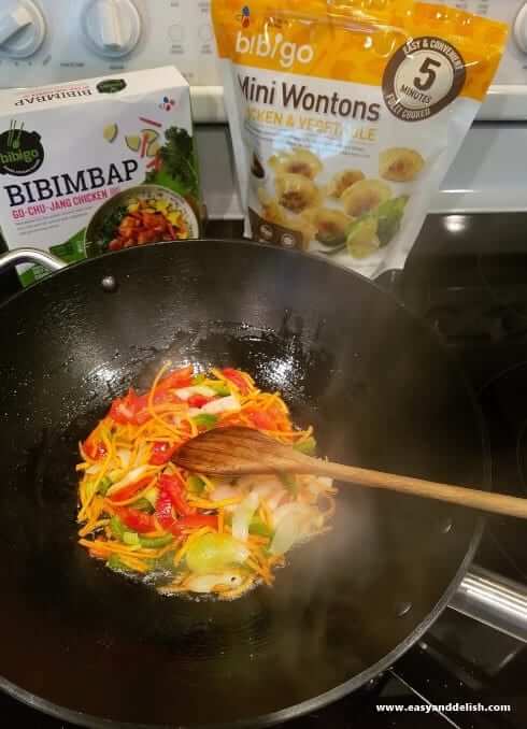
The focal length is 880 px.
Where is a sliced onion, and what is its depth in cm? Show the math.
Position in the image: (213, 581)
Endpoints: (185, 585), (242, 577)
Size in pixels = √((242 - 185)² + (585 - 577)²) = 58 px
Physical size ≈ 4.0 cm
Depth = focal length × physical size / size in pixels = 880 × 4.0 / 58 = 60.7 cm
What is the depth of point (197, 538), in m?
0.63
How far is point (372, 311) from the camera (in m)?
0.66
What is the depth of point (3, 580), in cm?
56.6
